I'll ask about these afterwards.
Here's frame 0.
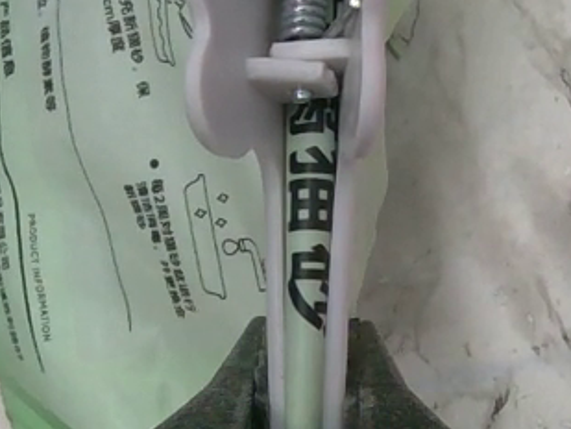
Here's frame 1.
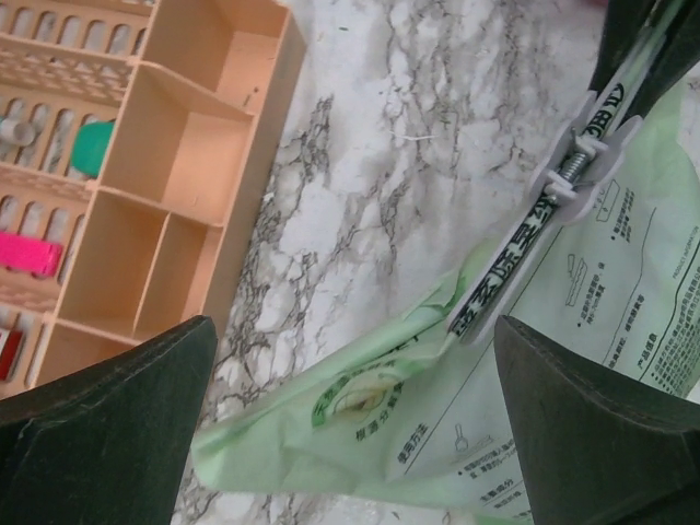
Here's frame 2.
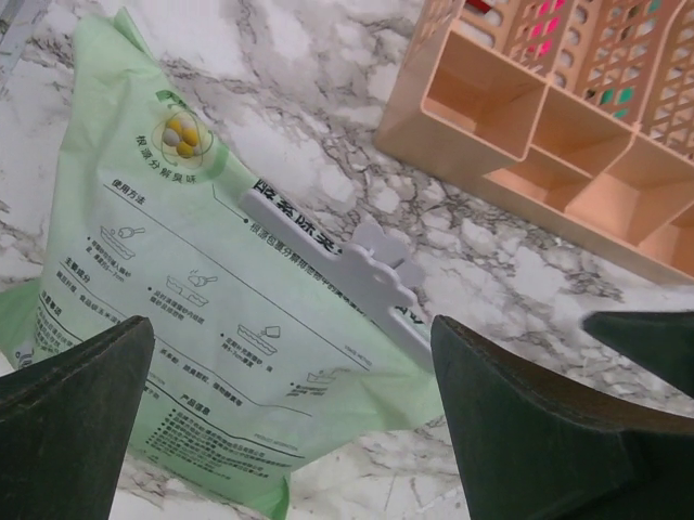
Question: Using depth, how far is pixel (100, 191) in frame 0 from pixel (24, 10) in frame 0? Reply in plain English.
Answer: The straight-line distance between pixel (100, 191) in frame 0 and pixel (24, 10) in frame 0 is 4.8 cm.

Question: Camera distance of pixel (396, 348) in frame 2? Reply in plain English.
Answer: Pixel (396, 348) in frame 2 has a depth from the camera of 26.9 cm.

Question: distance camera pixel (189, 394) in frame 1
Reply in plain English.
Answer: The image puts pixel (189, 394) in frame 1 at a depth of 13.1 cm.

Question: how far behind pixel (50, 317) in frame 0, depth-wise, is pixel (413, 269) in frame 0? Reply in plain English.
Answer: Pixel (413, 269) in frame 0 sits deeper in the scene than pixel (50, 317) in frame 0, by 7.5 cm.

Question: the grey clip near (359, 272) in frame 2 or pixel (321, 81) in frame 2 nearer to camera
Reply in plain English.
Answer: Between the grey clip near (359, 272) in frame 2 and pixel (321, 81) in frame 2, the one closer to the camera is the grey clip near (359, 272) in frame 2.

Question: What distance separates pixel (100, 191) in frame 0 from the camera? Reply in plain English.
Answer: The distance between the lens and pixel (100, 191) in frame 0 is 17.2 cm.

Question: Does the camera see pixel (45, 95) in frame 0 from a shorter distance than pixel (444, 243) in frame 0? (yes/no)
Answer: yes

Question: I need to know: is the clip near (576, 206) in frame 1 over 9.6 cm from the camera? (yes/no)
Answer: yes

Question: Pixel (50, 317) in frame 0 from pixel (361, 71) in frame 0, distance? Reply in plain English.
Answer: distance from pixel (50, 317) in frame 0 to pixel (361, 71) in frame 0 is roughly 10.9 cm

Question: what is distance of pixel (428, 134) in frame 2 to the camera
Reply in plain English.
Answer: The distance from the camera to pixel (428, 134) in frame 2 comes out to 33.9 cm.

